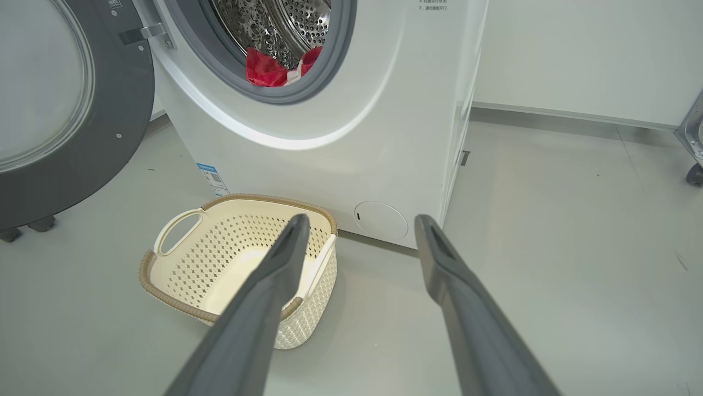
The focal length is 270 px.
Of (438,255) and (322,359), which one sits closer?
(438,255)

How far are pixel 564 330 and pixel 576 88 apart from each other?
63.2 cm

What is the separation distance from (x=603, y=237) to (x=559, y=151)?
0.307 meters

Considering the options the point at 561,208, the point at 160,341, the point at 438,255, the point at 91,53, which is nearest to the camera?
the point at 438,255

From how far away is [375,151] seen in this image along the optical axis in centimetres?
38.0

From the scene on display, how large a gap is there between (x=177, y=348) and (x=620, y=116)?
112.8 cm

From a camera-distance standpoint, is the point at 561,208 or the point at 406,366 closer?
the point at 406,366

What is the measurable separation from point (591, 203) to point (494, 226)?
237 mm

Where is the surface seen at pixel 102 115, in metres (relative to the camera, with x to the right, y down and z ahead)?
(-0.355, -0.116, 0.376)

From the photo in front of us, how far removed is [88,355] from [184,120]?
17.28 inches

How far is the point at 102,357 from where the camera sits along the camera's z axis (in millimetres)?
422

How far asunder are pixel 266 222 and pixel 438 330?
344 mm

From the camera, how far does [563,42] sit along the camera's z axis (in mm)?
637

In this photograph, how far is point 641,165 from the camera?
648mm

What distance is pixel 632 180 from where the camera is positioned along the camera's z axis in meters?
0.615

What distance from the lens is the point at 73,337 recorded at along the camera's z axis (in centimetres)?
45.3

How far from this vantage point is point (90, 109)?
362 mm

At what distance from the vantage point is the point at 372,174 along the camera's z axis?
0.412m

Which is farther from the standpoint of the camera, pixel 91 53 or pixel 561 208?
pixel 561 208

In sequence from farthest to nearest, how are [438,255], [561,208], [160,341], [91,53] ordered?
[561,208]
[160,341]
[91,53]
[438,255]

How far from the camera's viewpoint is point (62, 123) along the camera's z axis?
34.2cm

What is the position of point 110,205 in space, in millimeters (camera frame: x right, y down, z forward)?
(-687, 28, 756)

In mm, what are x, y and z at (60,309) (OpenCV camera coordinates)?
(-572, 223, 502)
